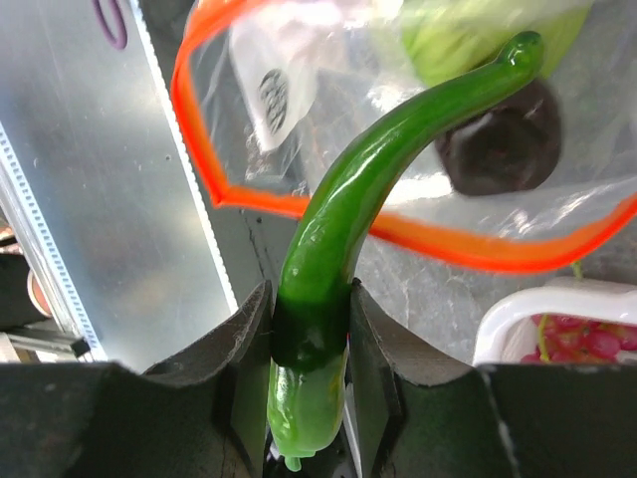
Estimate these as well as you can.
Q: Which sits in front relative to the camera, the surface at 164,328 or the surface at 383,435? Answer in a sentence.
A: Of the surface at 383,435 and the surface at 164,328, the one nearer the lens is the surface at 383,435.
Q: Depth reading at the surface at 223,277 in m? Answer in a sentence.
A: The scene depth at the surface at 223,277 is 0.46 meters.
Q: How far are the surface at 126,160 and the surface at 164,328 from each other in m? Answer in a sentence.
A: The vector from the surface at 126,160 to the surface at 164,328 has a length of 0.24 meters.
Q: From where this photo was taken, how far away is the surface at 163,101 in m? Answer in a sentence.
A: The distance between the lens and the surface at 163,101 is 0.40 meters.
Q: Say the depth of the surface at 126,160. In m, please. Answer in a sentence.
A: Measured from the camera, the surface at 126,160 is 0.46 meters away.
